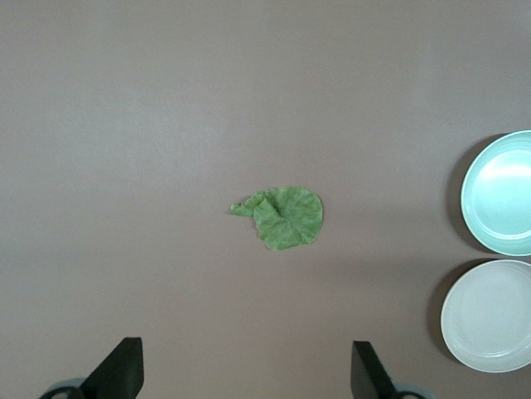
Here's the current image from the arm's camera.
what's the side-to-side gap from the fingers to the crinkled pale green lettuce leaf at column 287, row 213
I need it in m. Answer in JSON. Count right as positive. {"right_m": 0.037}
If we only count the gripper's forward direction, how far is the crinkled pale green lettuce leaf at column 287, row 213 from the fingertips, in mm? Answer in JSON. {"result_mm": 427}
